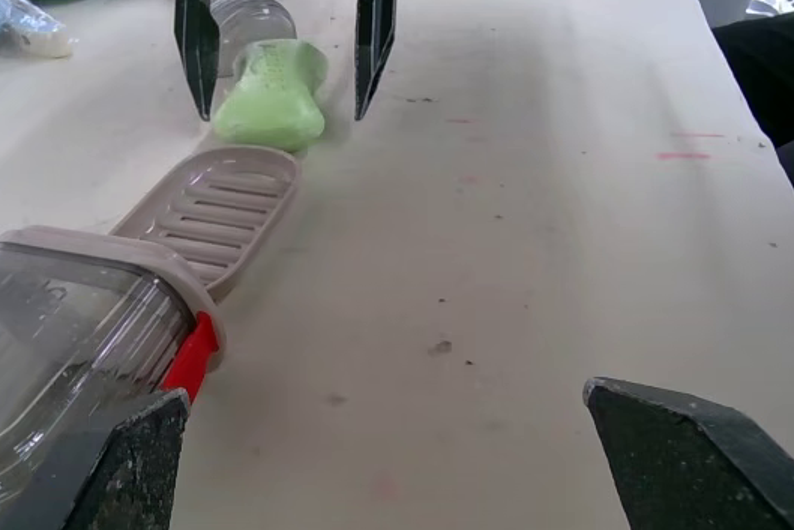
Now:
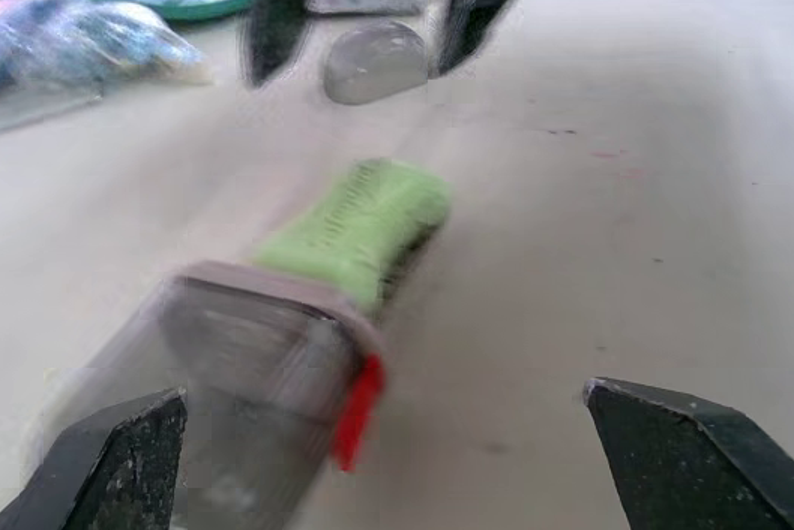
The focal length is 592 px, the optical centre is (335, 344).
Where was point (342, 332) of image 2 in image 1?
[169, 291]
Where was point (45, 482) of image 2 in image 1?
on the gripper
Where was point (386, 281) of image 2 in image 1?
[233, 247]
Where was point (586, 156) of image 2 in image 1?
[437, 123]
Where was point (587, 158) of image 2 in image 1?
[438, 124]
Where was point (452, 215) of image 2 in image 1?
[306, 181]
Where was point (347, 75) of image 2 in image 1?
hidden
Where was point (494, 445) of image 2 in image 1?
[329, 395]
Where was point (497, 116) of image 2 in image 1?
hidden
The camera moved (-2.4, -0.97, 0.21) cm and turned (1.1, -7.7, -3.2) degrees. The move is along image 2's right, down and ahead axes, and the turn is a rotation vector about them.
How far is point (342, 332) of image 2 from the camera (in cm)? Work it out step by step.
Match in image 1: (169, 291)
Lens distortion: small
With the camera's turn undone = (169, 291) rotated by (-1.1, 7.7, 3.2) degrees = (255, 297)
Disparity in x = 255 - 342 = -87 px
Pixels from centre = 255 - 335 = -80 px
Depth = (focal length × move right - pixels from centre × move ahead) / disparity = (592 × (-2.4) - (-80) × 0.21) / (-87) = (-1420.8 - (-16.8)) / (-87) = -1404 / (-87) = 16.1 cm
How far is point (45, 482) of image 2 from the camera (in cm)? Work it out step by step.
Match in image 1: it moves with the camera, so can't triangulate
Estimated depth ≈ 6.5 cm
